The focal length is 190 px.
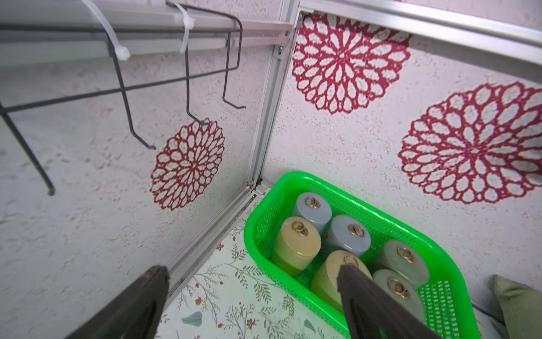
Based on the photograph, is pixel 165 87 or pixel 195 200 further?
pixel 195 200

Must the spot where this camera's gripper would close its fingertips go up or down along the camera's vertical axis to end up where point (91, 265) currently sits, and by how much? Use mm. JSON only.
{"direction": "down", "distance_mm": 78}

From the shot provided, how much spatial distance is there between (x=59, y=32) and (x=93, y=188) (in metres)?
0.15

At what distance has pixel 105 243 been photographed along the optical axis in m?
0.27

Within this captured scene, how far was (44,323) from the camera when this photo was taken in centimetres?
24.4

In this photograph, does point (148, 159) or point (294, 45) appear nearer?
point (148, 159)

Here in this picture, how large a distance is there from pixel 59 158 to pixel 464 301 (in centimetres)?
60.6

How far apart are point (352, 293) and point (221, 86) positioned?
32.0 cm

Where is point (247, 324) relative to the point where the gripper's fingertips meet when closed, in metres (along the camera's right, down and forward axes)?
(-0.017, 0.197, 0.225)

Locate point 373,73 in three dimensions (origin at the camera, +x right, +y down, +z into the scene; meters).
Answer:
(0.215, -0.165, 0.355)

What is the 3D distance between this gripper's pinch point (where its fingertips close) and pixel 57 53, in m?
0.18

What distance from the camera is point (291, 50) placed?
0.41 metres

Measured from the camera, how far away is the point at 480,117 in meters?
0.31

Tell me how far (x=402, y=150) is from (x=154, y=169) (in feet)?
1.51

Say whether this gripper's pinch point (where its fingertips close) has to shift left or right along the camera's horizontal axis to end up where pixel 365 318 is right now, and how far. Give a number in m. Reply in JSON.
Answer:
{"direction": "right", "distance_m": 0.045}

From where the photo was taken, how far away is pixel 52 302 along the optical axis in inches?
9.46

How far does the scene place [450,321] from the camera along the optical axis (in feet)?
1.05

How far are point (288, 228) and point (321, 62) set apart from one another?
322 mm

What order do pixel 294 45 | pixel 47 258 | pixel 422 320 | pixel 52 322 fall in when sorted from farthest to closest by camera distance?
pixel 294 45
pixel 422 320
pixel 52 322
pixel 47 258

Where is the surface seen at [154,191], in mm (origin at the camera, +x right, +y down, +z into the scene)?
(-163, 35, 299)

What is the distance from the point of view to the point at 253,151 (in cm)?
54.5

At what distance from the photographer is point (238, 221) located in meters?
0.46

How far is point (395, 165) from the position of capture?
0.40 metres

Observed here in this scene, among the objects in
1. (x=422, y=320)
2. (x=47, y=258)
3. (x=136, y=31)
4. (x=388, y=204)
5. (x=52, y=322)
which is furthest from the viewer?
(x=388, y=204)

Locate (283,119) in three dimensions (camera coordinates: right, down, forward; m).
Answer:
(0.065, -0.118, 0.495)

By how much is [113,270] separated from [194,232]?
16.5 centimetres
